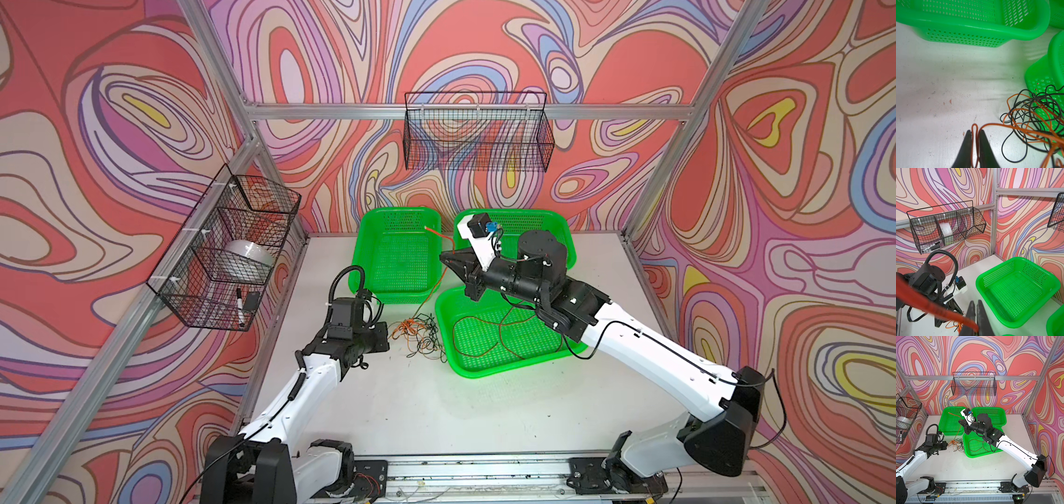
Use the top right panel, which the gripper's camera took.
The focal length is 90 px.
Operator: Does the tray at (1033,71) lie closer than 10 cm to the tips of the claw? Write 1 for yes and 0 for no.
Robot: 0
